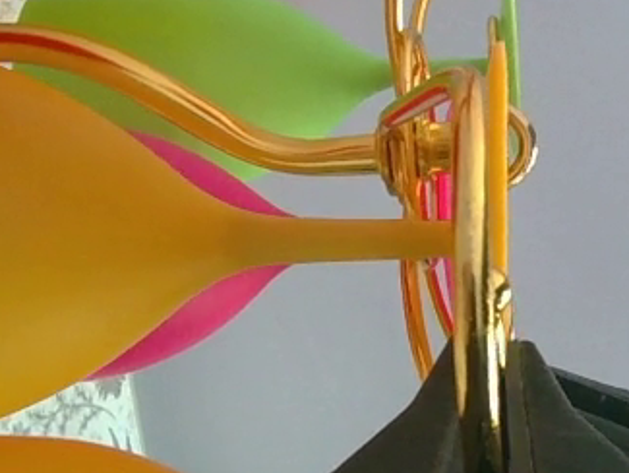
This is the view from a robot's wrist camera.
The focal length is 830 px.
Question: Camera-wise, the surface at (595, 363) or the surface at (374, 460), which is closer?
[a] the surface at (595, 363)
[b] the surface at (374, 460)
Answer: [b] the surface at (374, 460)

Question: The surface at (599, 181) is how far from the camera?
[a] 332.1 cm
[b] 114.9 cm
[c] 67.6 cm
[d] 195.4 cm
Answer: [c] 67.6 cm

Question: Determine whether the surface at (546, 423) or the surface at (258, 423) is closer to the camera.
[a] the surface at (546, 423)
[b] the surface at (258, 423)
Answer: [a] the surface at (546, 423)

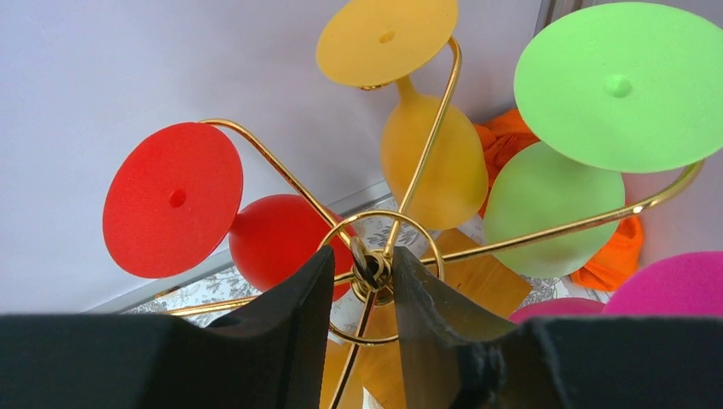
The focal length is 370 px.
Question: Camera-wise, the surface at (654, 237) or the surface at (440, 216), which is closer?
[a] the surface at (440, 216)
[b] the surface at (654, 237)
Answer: [a] the surface at (440, 216)

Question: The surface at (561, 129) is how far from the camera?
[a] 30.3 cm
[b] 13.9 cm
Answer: [b] 13.9 cm

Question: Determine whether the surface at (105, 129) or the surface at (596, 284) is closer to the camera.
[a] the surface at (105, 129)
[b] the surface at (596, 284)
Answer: [a] the surface at (105, 129)

